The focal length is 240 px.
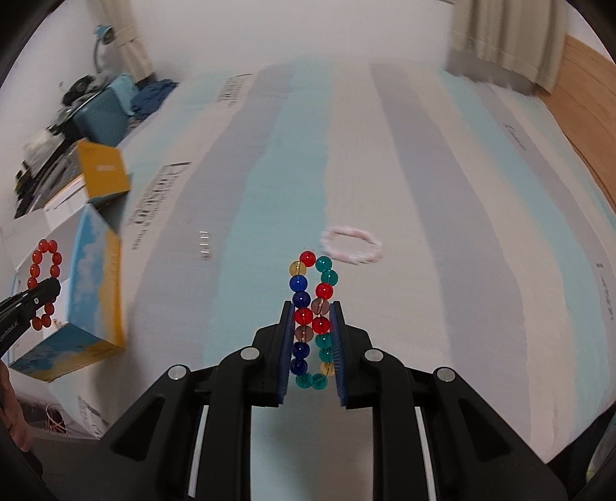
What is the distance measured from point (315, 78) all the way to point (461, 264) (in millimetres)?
792

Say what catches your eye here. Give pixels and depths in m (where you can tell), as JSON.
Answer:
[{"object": "multicoloured bead bracelet", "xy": [313, 285]}, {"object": "pale pink bracelet", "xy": [352, 248]}, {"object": "striped bedsheet", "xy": [423, 173], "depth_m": 0.410}]

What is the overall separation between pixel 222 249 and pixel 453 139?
1.925 feet

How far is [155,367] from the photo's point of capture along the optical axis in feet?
0.781

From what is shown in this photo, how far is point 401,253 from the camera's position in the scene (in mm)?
312

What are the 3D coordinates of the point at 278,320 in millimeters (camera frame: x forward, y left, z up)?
(274, 42, -82)

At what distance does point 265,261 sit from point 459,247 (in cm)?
28.5

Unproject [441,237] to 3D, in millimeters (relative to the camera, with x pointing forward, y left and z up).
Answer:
(323, -192, 21)

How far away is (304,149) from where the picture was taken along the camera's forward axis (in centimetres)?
47.0

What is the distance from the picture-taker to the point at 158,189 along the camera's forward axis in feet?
1.458

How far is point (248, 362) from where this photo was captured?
0.068 m

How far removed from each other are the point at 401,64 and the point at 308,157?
0.785m

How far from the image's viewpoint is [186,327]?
10.68 inches

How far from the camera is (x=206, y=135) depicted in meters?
0.558

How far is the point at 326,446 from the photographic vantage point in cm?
19.1

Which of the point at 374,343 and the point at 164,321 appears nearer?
the point at 374,343

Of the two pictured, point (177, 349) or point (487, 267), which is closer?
point (177, 349)

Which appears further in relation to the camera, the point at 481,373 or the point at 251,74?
the point at 251,74
